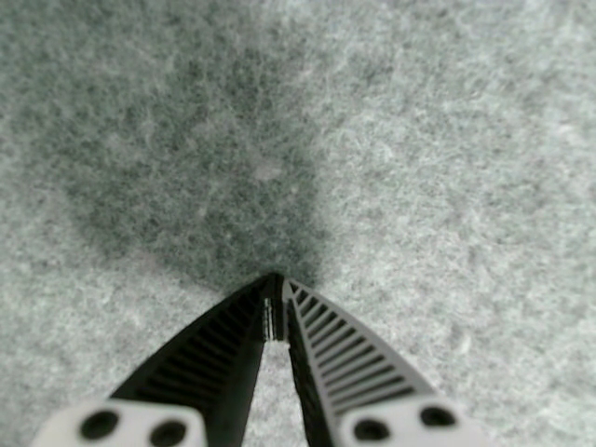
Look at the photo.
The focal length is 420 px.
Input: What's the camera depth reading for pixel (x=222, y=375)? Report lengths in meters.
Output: approx. 0.09 m
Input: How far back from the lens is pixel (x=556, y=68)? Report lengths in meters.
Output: approx. 0.10 m
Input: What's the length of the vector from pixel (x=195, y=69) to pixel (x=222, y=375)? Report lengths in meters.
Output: approx. 0.07 m
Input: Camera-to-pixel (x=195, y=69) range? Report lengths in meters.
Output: approx. 0.10 m
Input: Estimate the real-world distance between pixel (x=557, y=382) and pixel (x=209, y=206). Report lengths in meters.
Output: approx. 0.12 m
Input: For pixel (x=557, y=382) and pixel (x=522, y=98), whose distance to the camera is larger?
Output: pixel (x=557, y=382)
